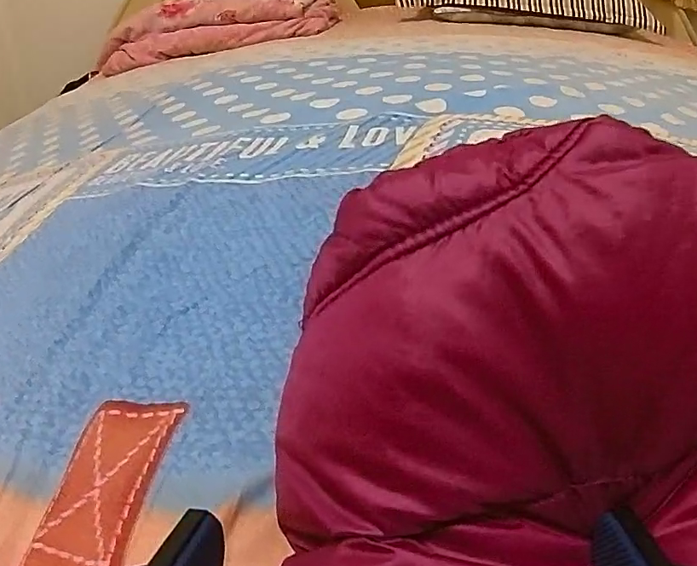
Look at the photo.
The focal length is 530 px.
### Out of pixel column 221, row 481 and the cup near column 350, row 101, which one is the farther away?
Cup not visible.

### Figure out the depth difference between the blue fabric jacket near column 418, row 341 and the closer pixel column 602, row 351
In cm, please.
Not in the image.

### How far is it from pixel column 266, row 395 over to the folded pink quilt near column 231, row 15 (cm)?
114.5

### Is a magenta puffer jacket in the frame? Answer yes or no.
Yes.

